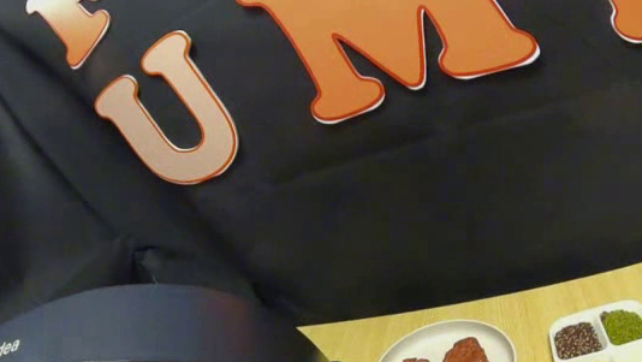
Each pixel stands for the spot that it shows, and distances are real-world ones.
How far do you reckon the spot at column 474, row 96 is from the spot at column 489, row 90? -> 30 millimetres
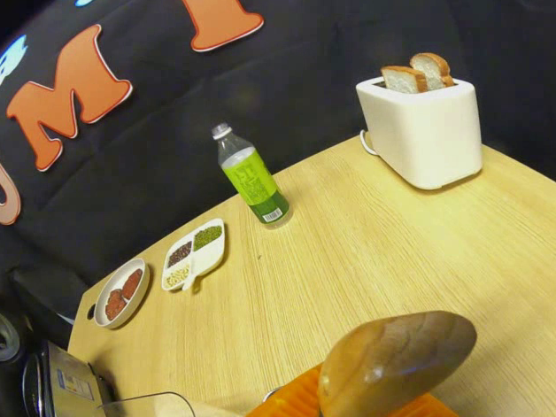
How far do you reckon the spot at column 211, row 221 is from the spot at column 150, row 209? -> 260 millimetres
